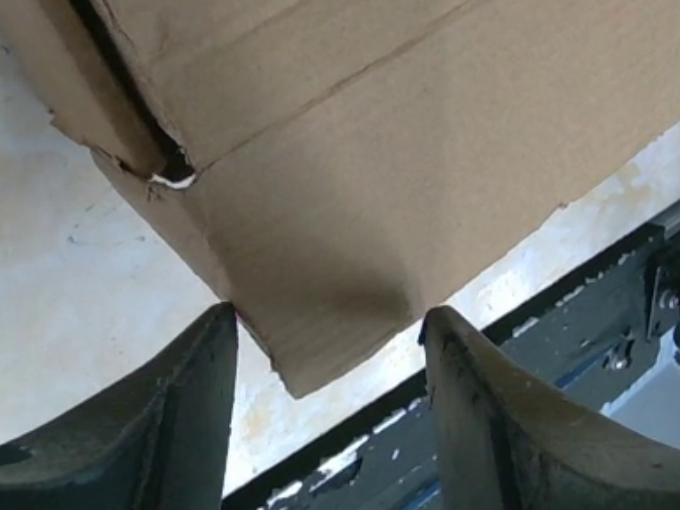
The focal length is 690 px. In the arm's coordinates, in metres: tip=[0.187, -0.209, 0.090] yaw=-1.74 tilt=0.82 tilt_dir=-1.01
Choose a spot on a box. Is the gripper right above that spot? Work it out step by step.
Box: at (433, 22)
Going straight down, the gripper lands at: (340, 322)
Offset right in the image ≈ 0.021 m
Offset up in the image ≈ 0.062 m
Image right, in the arm's axes = (cos(yaw), sin(yaw)) = (cos(-1.74), sin(-1.74)) = (-0.168, -0.986)
Image up, in the arm's axes = (-sin(yaw), cos(yaw)) = (0.986, -0.168)
Move = offset right · image right + offset up · image up = 0.021 · (-0.168, -0.986) + 0.062 · (0.986, -0.168) = (0.058, -0.031) m
New position = tip + move = (0.187, -0.209) + (0.058, -0.031) = (0.245, -0.240) m
Distance to move = √(0.058² + (-0.031)²) = 0.066 m
Lined up (within 0.02 m)? 0.066 ≥ 0.02, so no
